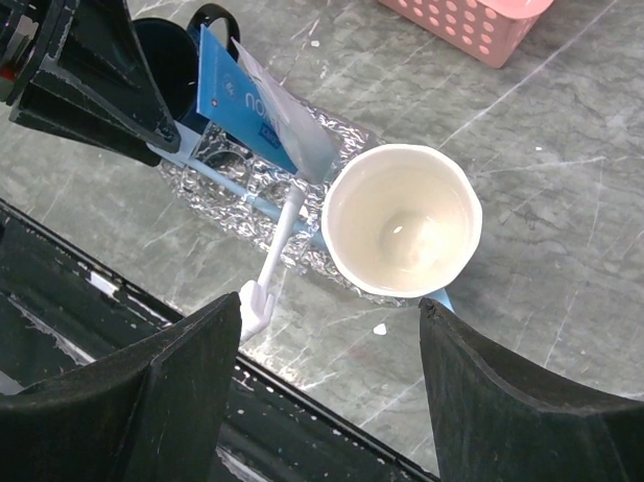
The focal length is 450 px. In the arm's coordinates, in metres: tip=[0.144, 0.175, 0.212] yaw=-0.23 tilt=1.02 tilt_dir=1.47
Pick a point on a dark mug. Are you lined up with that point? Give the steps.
Dark mug: pixel (168, 41)
Where the gripper would land if lowered vertically: (393, 308)
Gap right in the picture ≈ -0.152 m
Gap up in the picture ≈ 0.191 m
Picture right, in the arm's axes = (cos(yaw), sin(yaw)) = (cos(-0.23), sin(-0.23)) = (0.974, -0.228)
Picture up, in the arm's axes = (-sin(yaw), cos(yaw)) = (0.228, 0.974)
Move = gap right · picture right + gap up · picture up = -0.152 · (0.974, -0.228) + 0.191 · (0.228, 0.974) = (-0.104, 0.221) m
New position = tip + move = (0.144, 0.175) + (-0.104, 0.221) = (0.040, 0.396) m
Distance to move = √((-0.104)² + 0.221²) = 0.244 m
Lined up (within 0.02 m)? 0.244 ≥ 0.02, so no
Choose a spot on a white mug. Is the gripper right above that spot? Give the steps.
White mug: pixel (402, 221)
Where the gripper would land if lowered vertically: (393, 308)
Gap right in the picture ≈ 0.012 m
Gap up in the picture ≈ 0.057 m
Picture right, in the arm's axes = (cos(yaw), sin(yaw)) = (cos(-0.23), sin(-0.23)) = (0.974, -0.228)
Picture up, in the arm's axes = (-sin(yaw), cos(yaw)) = (0.228, 0.974)
Move = gap right · picture right + gap up · picture up = 0.012 · (0.974, -0.228) + 0.057 · (0.228, 0.974) = (0.025, 0.053) m
New position = tip + move = (0.144, 0.175) + (0.025, 0.053) = (0.169, 0.228) m
Distance to move = √(0.025² + 0.053²) = 0.059 m
Lined up (within 0.02 m)? 0.059 ≥ 0.02, so no
